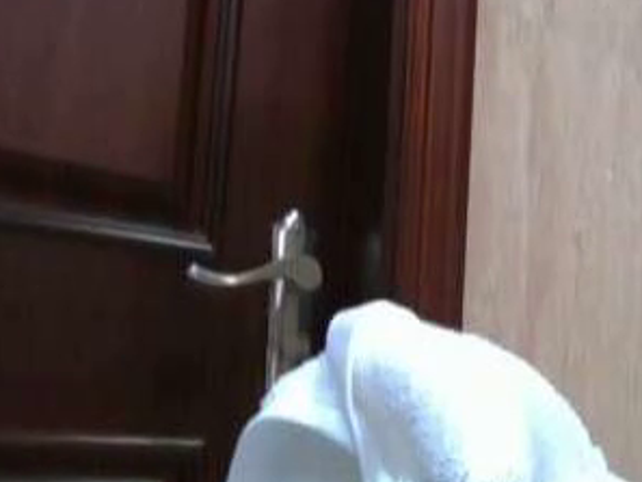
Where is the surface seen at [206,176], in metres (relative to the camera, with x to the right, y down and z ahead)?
(-0.107, -0.046, 0.707)

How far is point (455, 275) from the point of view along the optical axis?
636mm

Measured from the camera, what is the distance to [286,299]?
704 mm

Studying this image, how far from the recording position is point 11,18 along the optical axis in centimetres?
65.4

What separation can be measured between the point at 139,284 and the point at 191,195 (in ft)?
0.256

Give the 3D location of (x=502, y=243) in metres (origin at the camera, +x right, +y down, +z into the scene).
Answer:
(0.180, 0.001, 0.683)

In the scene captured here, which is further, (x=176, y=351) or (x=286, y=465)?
(x=176, y=351)

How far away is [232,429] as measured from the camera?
2.250ft

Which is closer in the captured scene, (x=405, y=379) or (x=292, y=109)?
(x=405, y=379)

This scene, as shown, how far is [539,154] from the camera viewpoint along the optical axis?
70.5cm

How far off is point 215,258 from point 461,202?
0.782 feet

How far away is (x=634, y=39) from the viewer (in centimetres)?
76.4

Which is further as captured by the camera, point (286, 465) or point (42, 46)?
point (42, 46)

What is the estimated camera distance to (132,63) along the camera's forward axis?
2.233 ft

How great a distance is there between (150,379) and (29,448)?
105mm

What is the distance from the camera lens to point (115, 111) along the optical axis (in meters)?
0.671

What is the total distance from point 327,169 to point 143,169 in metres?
0.176

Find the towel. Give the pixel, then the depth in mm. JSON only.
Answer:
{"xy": [437, 437], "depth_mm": 206}
